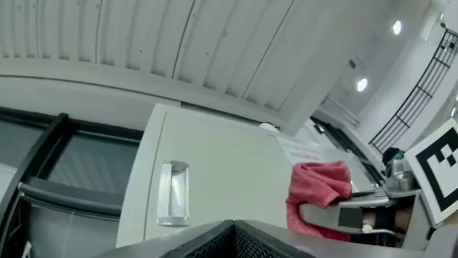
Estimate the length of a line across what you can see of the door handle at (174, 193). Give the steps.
Real span ≈ 4.3 cm
Edges: (158, 193), (189, 193)
Span in the image = 189 − 158 = 31 px
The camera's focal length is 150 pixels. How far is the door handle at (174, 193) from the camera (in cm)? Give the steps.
Depth = focal length × real span / span in the image = 150 × 4.3 / 31 = 20.8 cm
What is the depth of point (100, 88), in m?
0.90
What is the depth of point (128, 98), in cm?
98.3
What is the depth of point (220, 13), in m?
0.93
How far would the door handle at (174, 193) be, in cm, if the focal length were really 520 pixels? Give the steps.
Depth = focal length × real span / span in the image = 520 × 4.3 / 31 = 72.1 cm
